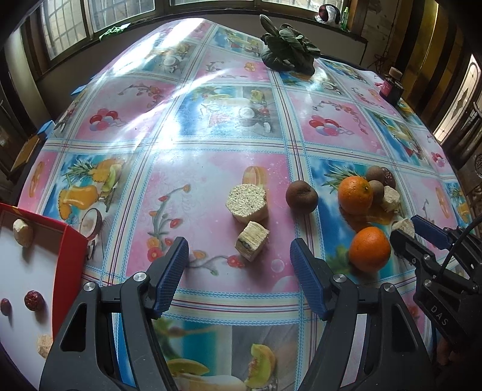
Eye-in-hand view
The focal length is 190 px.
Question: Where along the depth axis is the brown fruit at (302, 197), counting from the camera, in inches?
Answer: 5.0in

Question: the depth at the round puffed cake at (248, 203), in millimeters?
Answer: 126mm

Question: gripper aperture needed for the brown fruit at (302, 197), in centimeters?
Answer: 2.2cm

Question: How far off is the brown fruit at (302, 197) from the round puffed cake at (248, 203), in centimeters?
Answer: 3.9cm

